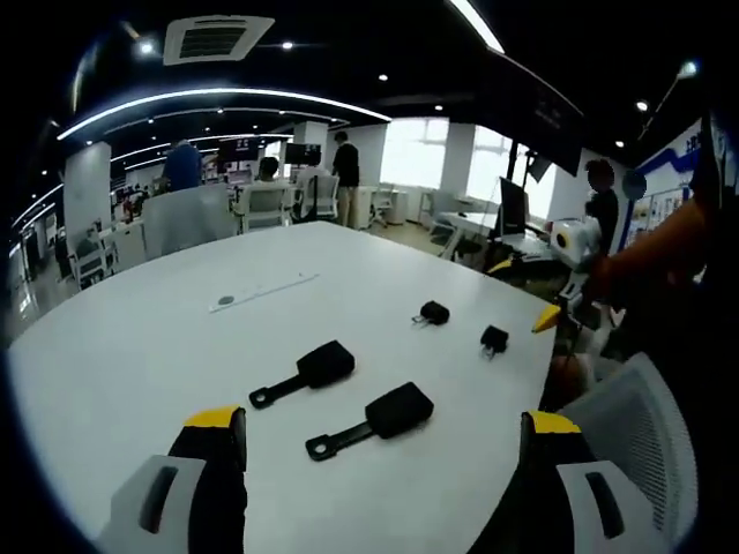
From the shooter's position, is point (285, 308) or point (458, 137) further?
point (458, 137)

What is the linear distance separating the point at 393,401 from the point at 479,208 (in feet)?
12.783

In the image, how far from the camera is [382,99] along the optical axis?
3.525 metres

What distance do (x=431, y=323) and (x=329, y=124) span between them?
625.7cm

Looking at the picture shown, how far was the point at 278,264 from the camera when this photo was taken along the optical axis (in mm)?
612

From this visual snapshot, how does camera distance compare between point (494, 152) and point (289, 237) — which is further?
point (494, 152)

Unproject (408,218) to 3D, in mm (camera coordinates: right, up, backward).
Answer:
(551, 1523, -4702)

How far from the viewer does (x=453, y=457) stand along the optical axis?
0.224 meters

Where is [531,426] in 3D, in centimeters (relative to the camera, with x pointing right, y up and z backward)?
(6.5, -5.6, -7.9)

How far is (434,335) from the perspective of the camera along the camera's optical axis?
426mm

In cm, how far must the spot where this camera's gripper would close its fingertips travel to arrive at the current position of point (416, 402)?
16.6

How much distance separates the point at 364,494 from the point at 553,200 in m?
4.237

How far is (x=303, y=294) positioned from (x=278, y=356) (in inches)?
7.32

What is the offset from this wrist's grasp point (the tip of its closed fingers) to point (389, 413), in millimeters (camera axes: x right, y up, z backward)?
(7, -75, -137)

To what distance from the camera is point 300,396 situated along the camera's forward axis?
280 mm

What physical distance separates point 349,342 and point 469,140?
4.590m

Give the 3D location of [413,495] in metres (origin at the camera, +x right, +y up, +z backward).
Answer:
(0.033, -0.201, -0.183)

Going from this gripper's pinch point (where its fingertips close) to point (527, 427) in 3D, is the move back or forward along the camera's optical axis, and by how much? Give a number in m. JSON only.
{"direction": "back", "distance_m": 0.034}

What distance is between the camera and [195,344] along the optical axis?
1.042 ft

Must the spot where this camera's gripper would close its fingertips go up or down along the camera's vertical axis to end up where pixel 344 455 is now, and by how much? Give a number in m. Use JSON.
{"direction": "down", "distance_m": 0.114}

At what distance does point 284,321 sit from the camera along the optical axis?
16.11 inches

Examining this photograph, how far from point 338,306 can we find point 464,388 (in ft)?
0.909

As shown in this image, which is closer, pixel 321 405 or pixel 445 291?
pixel 321 405

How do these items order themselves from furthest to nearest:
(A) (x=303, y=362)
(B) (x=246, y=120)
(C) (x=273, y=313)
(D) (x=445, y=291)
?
1. (B) (x=246, y=120)
2. (D) (x=445, y=291)
3. (C) (x=273, y=313)
4. (A) (x=303, y=362)

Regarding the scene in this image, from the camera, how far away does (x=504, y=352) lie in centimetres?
39.4

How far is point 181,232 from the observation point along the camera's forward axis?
0.769m

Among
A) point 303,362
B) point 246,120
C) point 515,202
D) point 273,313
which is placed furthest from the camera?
point 246,120
